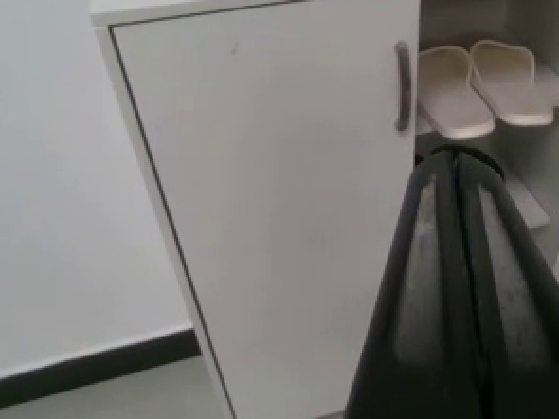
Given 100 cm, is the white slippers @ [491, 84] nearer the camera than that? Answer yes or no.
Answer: Yes.
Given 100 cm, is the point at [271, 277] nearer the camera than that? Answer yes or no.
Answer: Yes.
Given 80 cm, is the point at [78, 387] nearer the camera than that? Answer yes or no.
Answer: No.
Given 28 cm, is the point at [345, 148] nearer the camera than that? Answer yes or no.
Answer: No.
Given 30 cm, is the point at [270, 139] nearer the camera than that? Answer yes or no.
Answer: No.
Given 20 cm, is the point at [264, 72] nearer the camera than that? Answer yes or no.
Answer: No.
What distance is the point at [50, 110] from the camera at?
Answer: 89.8 cm.
